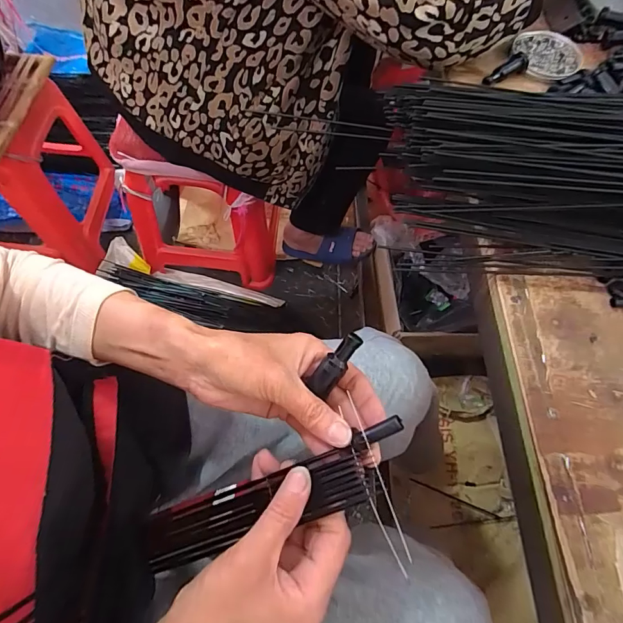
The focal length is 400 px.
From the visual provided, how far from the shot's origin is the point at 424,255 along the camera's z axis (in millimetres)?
1036

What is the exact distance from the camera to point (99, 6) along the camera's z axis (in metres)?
0.512

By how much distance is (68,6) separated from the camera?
1.656 meters

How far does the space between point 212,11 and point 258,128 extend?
170 millimetres

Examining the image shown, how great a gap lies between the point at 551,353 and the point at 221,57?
0.561m

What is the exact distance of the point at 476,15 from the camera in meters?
0.447

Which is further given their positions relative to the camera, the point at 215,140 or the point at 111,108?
the point at 111,108

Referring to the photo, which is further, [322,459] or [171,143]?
[171,143]

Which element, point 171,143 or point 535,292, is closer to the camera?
point 535,292

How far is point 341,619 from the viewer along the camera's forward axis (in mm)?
346

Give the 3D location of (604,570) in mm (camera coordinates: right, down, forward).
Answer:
(207, 182, 320)

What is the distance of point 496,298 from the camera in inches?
15.99

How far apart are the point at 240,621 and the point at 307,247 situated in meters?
0.871

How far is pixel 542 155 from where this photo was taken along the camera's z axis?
53.4 centimetres

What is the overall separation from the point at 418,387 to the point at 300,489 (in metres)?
0.194

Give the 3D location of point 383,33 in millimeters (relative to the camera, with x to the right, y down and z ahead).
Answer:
(82, -331, 450)

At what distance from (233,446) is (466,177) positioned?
1.646 feet

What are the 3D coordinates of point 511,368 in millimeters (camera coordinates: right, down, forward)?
(176, 47, 379)

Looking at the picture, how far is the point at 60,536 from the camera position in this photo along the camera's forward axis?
334 millimetres

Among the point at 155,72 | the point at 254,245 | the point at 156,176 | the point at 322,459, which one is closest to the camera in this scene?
the point at 322,459

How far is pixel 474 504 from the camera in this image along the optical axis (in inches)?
39.34

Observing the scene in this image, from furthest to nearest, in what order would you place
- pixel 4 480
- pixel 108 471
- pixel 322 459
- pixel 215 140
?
pixel 215 140 > pixel 108 471 > pixel 322 459 > pixel 4 480

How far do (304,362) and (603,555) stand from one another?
259mm
